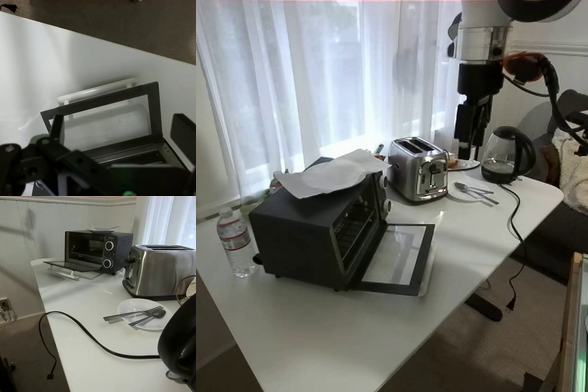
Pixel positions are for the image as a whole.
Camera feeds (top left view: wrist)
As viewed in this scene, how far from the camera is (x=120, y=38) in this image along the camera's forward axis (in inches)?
47.59

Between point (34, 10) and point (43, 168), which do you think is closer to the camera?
point (43, 168)

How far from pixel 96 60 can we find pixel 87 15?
0.770m

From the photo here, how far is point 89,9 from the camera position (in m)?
1.150

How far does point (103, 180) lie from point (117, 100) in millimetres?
399

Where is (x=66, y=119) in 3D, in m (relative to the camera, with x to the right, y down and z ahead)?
(-0.085, 0.057, 0.534)

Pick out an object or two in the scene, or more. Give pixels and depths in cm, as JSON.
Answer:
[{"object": "open door", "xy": [155, 108], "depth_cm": 49.5}]

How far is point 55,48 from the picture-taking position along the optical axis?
473mm

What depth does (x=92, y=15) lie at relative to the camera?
45.67 inches

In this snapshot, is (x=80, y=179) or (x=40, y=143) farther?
(x=40, y=143)

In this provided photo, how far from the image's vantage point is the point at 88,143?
56.1cm

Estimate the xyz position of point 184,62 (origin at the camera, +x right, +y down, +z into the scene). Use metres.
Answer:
(0.213, -0.088, 0.521)

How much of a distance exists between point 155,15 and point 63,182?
125.8 centimetres

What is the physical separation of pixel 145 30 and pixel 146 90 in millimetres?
845

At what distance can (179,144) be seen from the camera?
0.508ft

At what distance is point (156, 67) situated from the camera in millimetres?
515

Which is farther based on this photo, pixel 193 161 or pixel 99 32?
pixel 99 32

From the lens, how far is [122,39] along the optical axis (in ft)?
3.976
